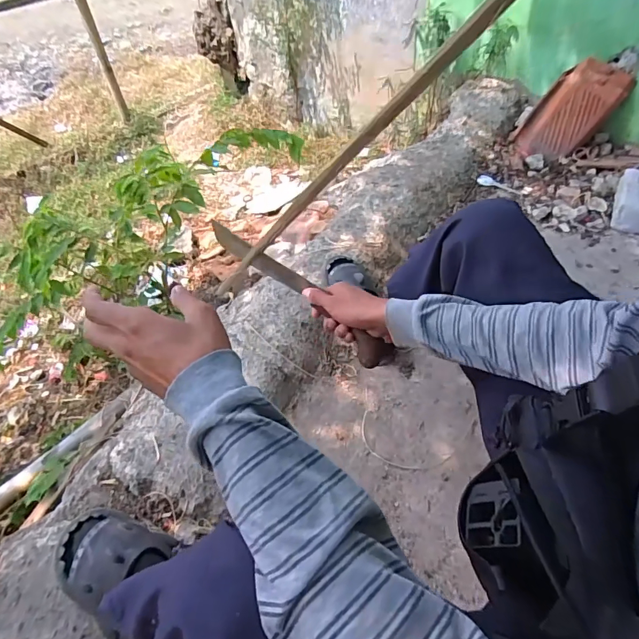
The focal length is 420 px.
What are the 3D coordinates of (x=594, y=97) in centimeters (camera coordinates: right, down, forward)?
(95.1, -77.4, 145.8)

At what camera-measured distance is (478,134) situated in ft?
5.206

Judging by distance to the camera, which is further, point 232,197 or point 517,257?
point 232,197

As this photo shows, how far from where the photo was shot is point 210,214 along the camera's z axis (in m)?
2.198

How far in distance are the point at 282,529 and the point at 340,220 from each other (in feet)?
3.634

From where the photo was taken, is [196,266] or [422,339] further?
[196,266]

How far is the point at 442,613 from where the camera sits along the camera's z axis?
0.287 meters

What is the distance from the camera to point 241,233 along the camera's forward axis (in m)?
2.046

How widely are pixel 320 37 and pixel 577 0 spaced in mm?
1255

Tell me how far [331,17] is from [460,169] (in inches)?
48.01

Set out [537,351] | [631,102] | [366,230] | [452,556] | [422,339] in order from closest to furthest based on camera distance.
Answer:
[537,351] < [422,339] < [452,556] < [366,230] < [631,102]

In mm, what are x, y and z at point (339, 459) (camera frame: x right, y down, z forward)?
(42, 296, 928)

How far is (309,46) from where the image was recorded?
2.271 m

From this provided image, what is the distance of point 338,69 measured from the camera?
219.8 cm

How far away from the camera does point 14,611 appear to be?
69.3 cm

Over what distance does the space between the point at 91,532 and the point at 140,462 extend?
0.152 meters

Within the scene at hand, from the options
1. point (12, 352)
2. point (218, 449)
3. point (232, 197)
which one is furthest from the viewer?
point (232, 197)

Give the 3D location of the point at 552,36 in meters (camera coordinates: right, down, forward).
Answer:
(0.846, -1.031, 1.510)

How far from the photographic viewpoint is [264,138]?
1.261 m

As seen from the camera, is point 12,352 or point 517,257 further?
point 12,352

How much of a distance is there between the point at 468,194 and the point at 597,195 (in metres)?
0.395

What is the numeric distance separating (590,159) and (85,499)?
1.840m

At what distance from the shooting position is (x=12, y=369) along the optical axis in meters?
1.710
